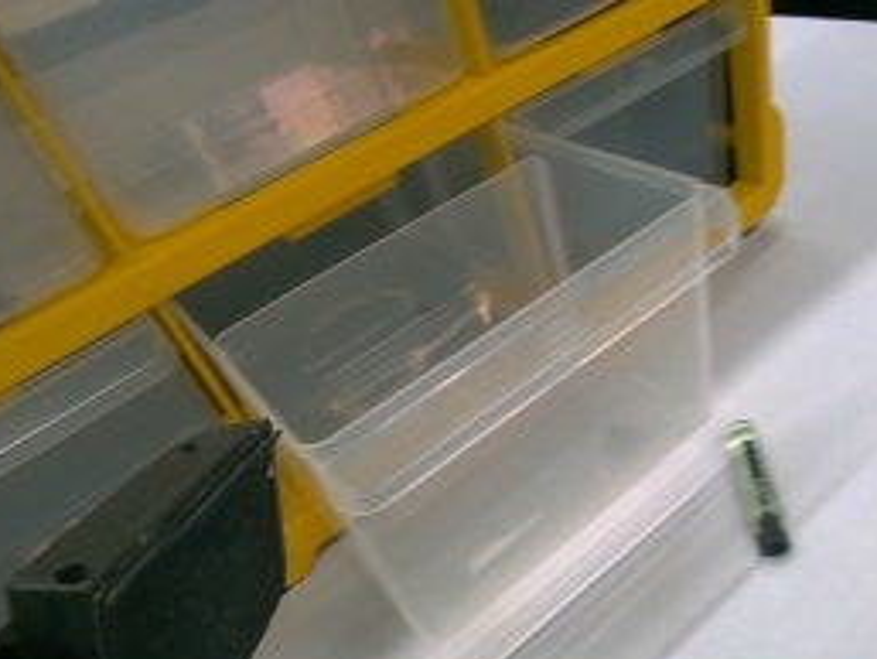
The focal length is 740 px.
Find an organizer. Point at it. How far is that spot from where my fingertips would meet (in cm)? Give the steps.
Where the fingertips would meet: at (579, 459), depth ≈ 11.4 cm
Organizer: at (472, 373), depth ≈ 15.4 cm
Ahead = object depth - fingertip depth = 15.4 - 11.4 = 4.0 cm
Right of the fingertips ≈ -1.9 cm
Down from the fingertips ≈ -1.5 cm
Distance = √(ahead² + right² + down²) = √(4.0² + (-1.9)² + (-1.5)²) = 4.7 cm
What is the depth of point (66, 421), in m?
0.191
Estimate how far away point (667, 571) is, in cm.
22.7
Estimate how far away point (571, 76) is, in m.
0.251
